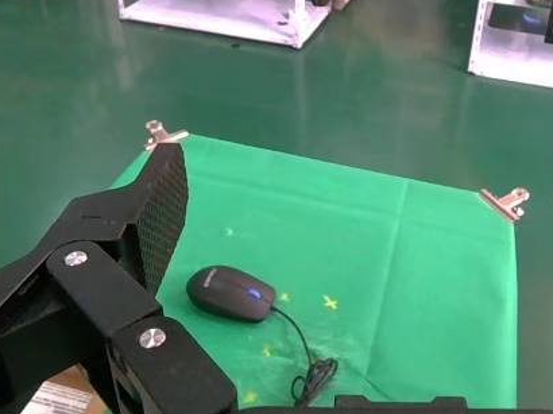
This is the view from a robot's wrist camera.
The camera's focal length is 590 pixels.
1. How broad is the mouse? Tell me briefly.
Around 5.2 cm across.
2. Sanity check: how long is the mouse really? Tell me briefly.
10.1 cm end to end.
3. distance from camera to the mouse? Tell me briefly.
About 66.3 cm from the camera.
